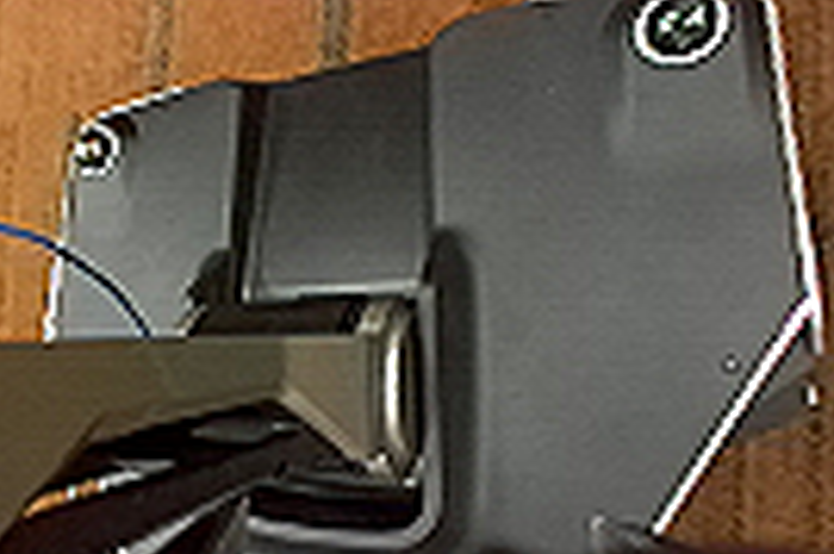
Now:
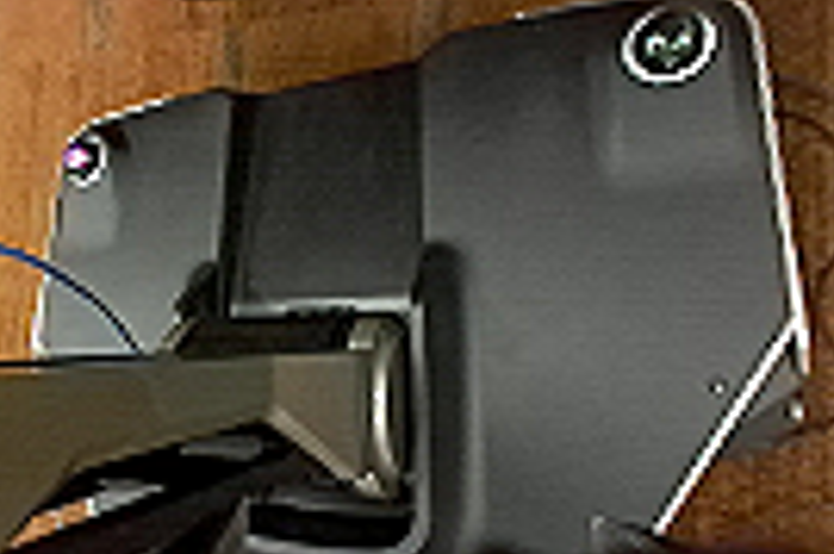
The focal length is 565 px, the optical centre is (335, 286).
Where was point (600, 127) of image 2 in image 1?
[611, 111]
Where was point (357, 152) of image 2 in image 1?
[367, 139]
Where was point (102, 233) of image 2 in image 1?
[115, 221]
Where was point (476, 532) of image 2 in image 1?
[487, 514]
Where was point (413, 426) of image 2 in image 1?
[424, 410]
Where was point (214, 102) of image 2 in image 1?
[221, 93]
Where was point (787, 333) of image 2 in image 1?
[800, 314]
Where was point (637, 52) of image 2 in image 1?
[650, 34]
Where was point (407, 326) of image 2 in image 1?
[418, 312]
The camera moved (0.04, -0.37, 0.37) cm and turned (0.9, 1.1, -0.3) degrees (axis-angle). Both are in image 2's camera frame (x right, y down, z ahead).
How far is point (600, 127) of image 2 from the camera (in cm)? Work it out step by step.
Same point in image 1: (611, 111)
Lens distortion: small
With the camera's turn undone = (611, 111) rotated by (-0.9, -1.1, 0.3) degrees = (597, 124)
Disparity in x = 597 - 600 = -3 px, too small to triangulate
Depth ≈ 39.9 cm
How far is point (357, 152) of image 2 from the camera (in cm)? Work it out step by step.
Same point in image 1: (367, 139)
Lens distortion: small
With the camera's turn undone = (367, 139) rotated by (-0.9, -1.1, 0.3) degrees = (357, 149)
Disparity in y = 149 - 152 = -3 px, too small to triangulate
Depth ≈ 51.4 cm
